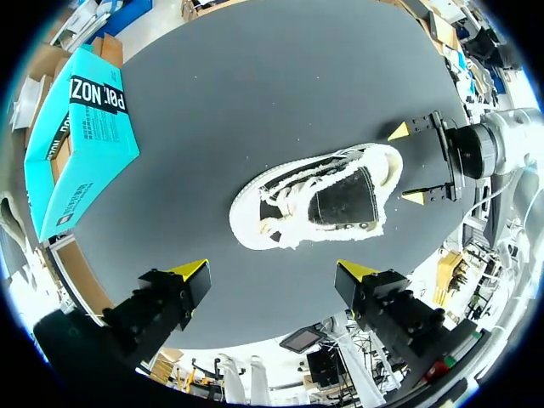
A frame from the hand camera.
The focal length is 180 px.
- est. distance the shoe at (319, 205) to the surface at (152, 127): 27.9 cm
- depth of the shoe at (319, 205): 18.1 cm
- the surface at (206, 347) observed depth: 33.3 cm
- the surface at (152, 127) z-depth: 22.7 cm
